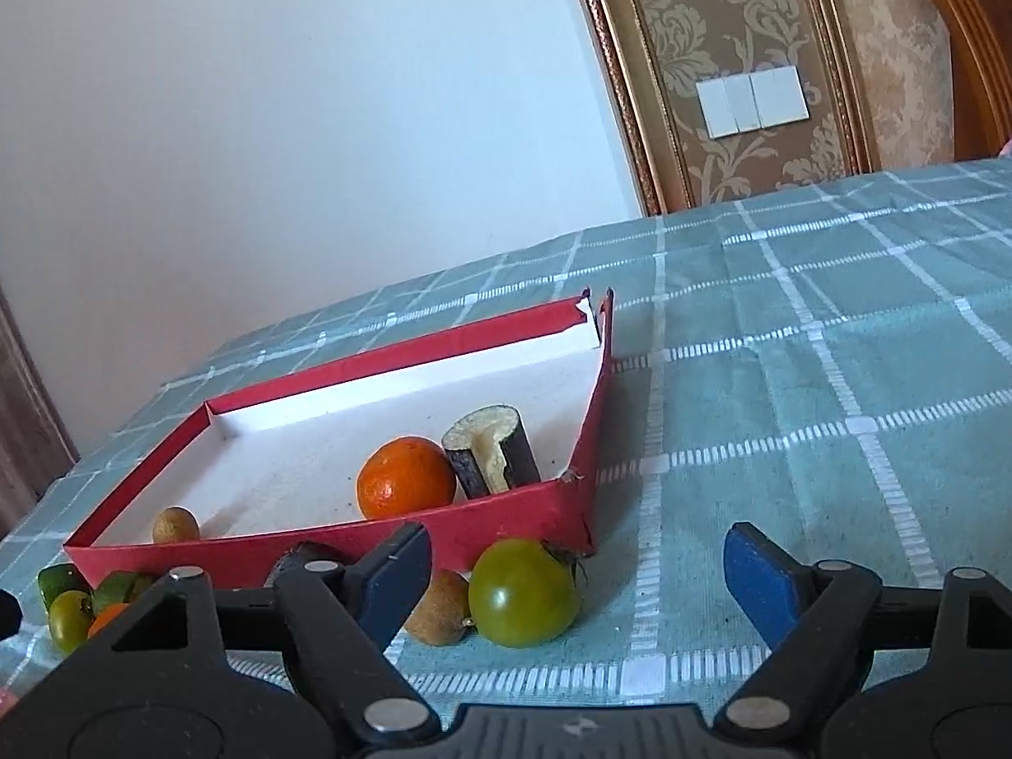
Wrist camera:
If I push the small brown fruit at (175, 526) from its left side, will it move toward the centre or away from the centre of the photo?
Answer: toward the centre
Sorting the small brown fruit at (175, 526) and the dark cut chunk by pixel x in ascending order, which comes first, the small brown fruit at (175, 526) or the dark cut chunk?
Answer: the small brown fruit
